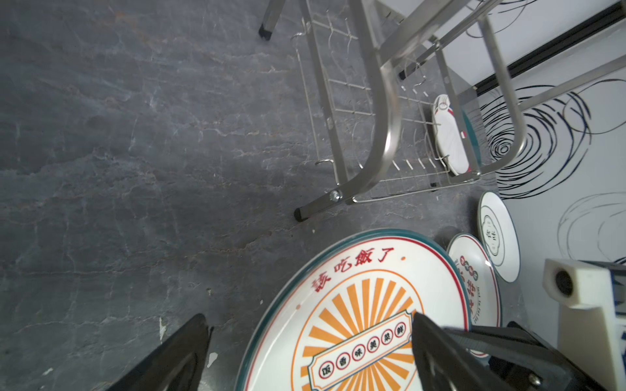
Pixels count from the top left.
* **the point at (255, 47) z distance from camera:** 27.8 centimetres
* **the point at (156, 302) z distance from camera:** 17.4 centimetres
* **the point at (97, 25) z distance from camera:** 19.3 centimetres
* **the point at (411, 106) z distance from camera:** 46.0 centimetres
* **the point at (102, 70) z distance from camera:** 18.8 centimetres
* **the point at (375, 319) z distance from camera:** 17.0 centimetres
